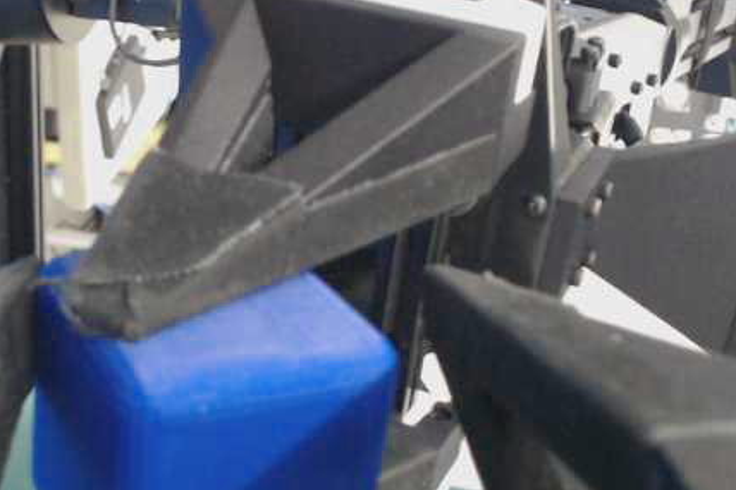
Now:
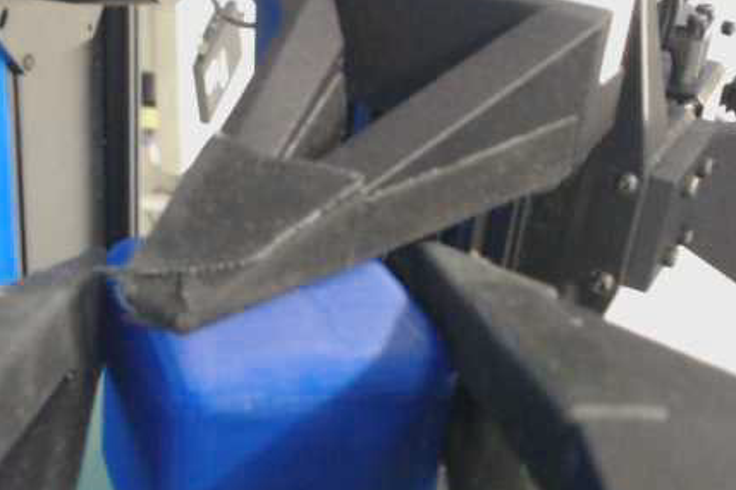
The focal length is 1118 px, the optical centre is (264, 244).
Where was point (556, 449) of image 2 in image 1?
on the gripper
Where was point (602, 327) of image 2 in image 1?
moved
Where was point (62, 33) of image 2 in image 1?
out of view
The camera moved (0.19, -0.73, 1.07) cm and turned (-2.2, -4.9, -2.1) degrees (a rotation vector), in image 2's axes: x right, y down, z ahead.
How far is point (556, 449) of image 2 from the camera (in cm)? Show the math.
In image 1: it moves with the camera, so can't triangulate
Depth ≈ 9.5 cm
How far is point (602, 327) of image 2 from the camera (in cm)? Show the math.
In image 1: it moved, so can't triangulate
Depth ≈ 11.8 cm
